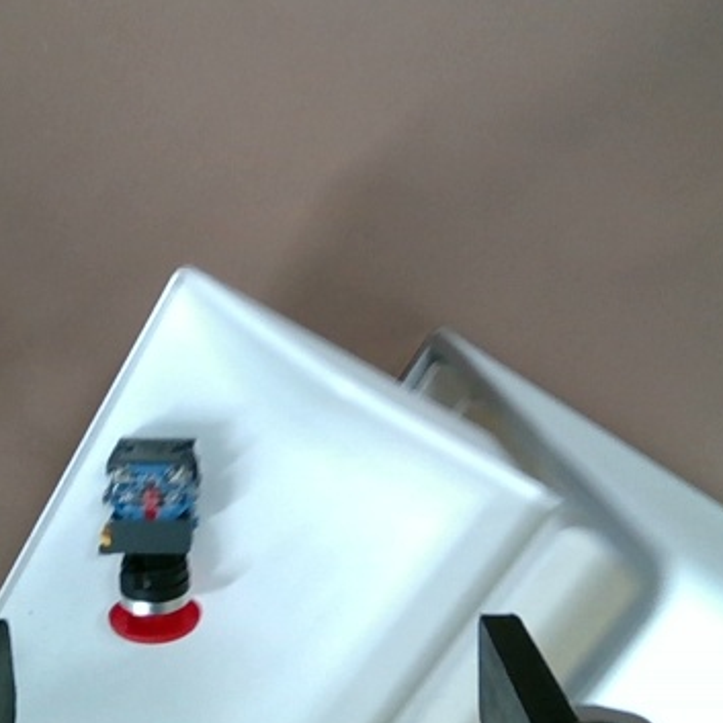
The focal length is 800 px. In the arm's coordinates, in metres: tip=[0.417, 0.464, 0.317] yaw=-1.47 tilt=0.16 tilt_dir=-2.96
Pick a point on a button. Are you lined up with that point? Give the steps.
Button: pixel (152, 547)
Spot straight below the gripper: (261, 376)
Error right in the picture ≈ -0.044 m
Error up in the picture ≈ -0.062 m
Picture right, in the arm's axes = (cos(yaw), sin(yaw)) = (cos(-1.47), sin(-1.47)) = (0.101, -0.995)
Picture up, in the arm's axes = (-sin(yaw), cos(yaw)) = (0.995, 0.101)
Move = error right * picture right + error up * picture up = -0.044 * (0.101, -0.995) + (-0.062) * (0.995, 0.101) = (-0.066, 0.038) m
New position = tip + move = (0.417, 0.464) + (-0.066, 0.038) = (0.351, 0.502) m
Distance to move = sqrt((-0.066)^2 + 0.038^2) = 0.076 m
Lined up (within 0.02 m)? 0.076 >= 0.02, so no
